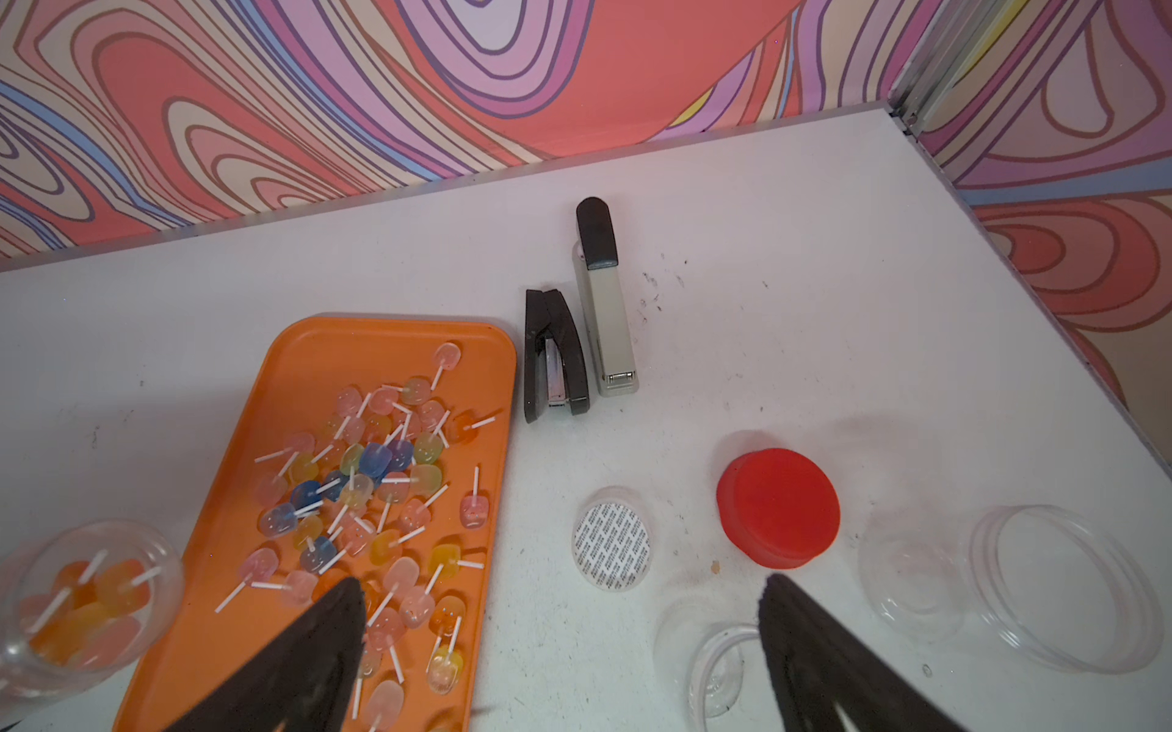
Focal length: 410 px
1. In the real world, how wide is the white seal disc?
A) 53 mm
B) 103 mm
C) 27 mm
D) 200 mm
A) 53 mm
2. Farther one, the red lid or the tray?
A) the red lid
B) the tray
B) the tray
